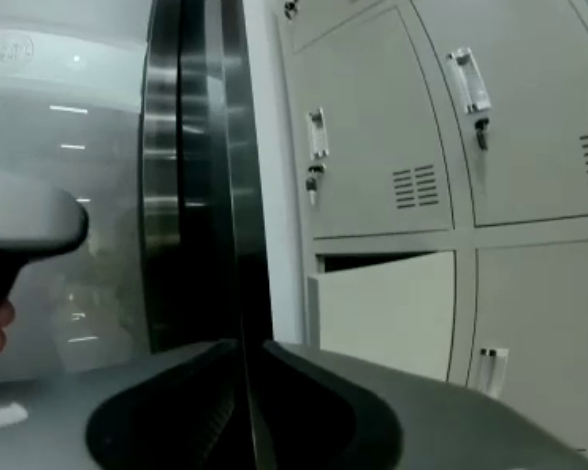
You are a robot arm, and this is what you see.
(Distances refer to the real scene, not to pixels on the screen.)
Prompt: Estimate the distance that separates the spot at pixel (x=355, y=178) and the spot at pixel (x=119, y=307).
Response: Around 53.7 cm.

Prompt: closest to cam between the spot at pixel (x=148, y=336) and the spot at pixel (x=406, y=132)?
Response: The spot at pixel (x=406, y=132).

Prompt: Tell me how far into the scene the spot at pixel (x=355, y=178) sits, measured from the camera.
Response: Around 42.6 cm.

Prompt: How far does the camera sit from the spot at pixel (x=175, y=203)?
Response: Around 50.8 cm.

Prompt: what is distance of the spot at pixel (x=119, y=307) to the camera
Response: Around 40.8 cm.

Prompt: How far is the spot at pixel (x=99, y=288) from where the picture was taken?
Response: Around 38.0 cm.

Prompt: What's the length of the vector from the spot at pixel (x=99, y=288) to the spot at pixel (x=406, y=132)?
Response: Around 63.7 cm.

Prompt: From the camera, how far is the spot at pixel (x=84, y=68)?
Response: Around 34.9 cm.

